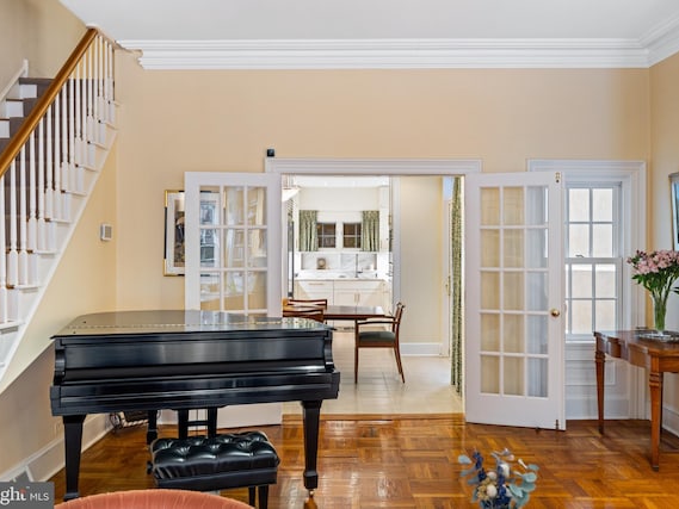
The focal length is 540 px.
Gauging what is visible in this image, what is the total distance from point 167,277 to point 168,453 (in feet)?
7.40

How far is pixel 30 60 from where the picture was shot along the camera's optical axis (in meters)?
4.15

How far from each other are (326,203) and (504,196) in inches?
260

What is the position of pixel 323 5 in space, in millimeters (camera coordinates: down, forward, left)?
(-1763, 3828, 109)

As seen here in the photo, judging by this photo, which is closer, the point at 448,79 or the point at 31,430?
the point at 31,430

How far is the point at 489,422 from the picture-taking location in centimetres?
445

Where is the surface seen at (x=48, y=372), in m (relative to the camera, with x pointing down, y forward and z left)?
(0.78, 3.60, 1.91)

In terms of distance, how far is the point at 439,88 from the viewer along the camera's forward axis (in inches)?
179

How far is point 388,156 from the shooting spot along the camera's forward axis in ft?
15.0

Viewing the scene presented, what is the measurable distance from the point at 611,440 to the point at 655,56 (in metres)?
3.10

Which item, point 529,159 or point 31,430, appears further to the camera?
point 529,159

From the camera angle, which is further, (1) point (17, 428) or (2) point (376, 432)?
(2) point (376, 432)

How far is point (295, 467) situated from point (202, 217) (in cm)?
205

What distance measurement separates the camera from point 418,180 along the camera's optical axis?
23.9 ft

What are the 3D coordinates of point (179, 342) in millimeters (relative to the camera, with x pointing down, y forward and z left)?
(467, 2886, 846)

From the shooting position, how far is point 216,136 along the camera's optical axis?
4583 millimetres

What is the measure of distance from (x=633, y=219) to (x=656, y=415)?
1.76 m

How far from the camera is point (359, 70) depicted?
4.56 meters

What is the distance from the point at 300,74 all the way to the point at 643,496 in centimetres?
390

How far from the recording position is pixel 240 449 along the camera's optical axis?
2583 millimetres

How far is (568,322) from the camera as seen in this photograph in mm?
4731
